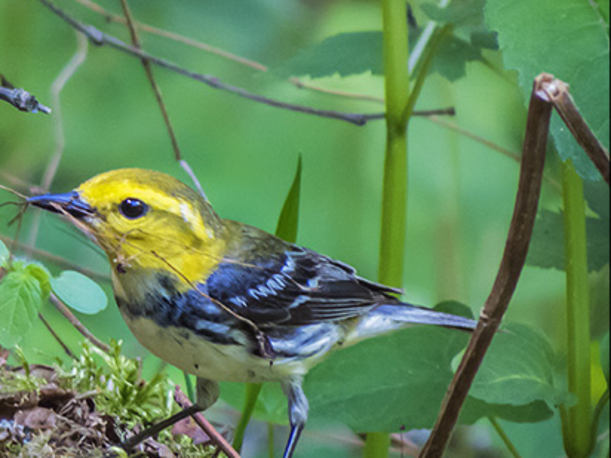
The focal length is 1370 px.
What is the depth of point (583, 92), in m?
0.362
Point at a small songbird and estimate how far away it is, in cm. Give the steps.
Location: (224, 289)
Endpoints: (37, 196), (473, 325)
Apparent size = sqrt((473 - 37)^2 + (325 - 196)^2) = 455 px
Actual size ≈ 11.8 cm
Distance = focal length * actual size / apparent size = 1370 * 11.8 / 455 = 35.5 cm
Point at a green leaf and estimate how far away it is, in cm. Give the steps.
Location: (399, 383)
Endpoints: (304, 383), (545, 403)
Apparent size = sqrt((545 - 304)^2 + (403 - 383)^2) = 242 px
Actual size ≈ 7.4 cm
Distance = focal length * actual size / apparent size = 1370 * 7.4 / 242 = 41.9 cm
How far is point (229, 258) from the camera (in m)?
0.368
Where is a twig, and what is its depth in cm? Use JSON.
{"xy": [491, 301], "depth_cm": 32.0}
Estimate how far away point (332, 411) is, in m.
0.416
